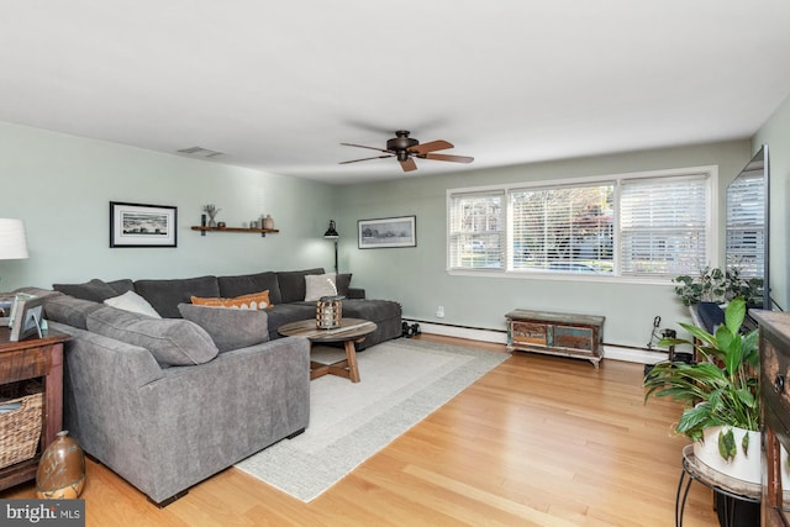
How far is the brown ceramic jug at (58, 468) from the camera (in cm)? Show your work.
Endpoints: (61, 430), (61, 498)
Real size ≈ 31.8 cm
Size in pixels = 498 − 430 = 68 px
Focal length ≈ 400 px
Distance from the camera = focal length × real size ÷ size in pixels = 400 × 31.8 ÷ 68 = 187.1 cm
